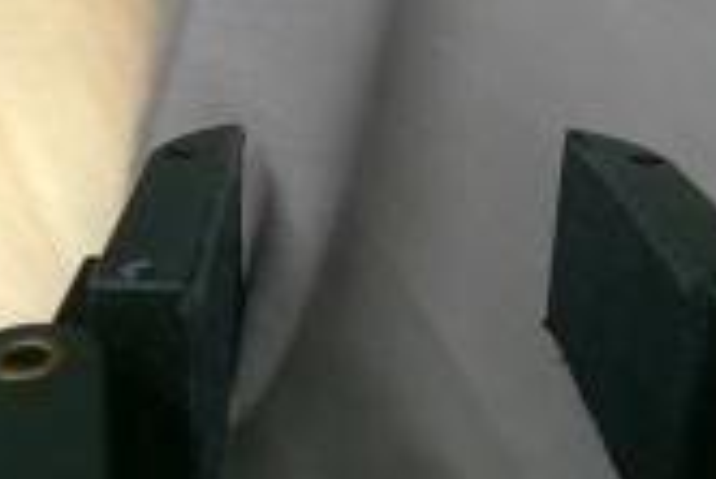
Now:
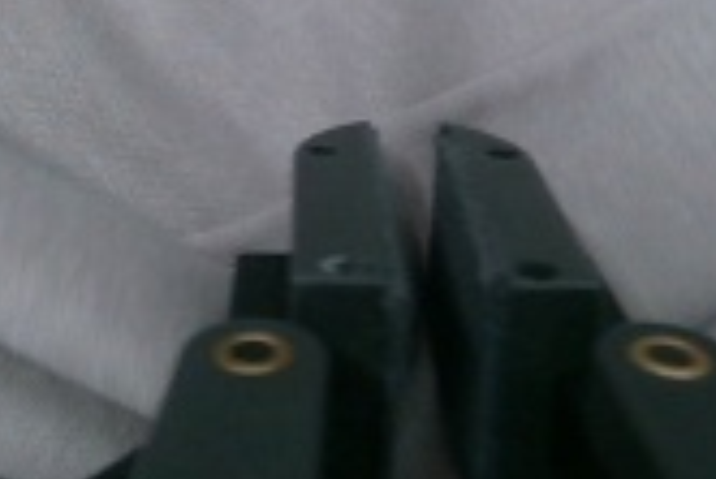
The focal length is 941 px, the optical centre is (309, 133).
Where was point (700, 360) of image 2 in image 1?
on the gripper
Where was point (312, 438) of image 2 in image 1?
on the gripper
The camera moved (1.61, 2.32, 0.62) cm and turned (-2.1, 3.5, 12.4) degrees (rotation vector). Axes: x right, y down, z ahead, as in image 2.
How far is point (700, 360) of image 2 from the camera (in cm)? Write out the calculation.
In image 1: it moves with the camera, so can't triangulate
Depth: about 6.6 cm
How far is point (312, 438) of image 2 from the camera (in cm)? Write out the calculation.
In image 1: it moves with the camera, so can't triangulate
Depth: about 6.0 cm
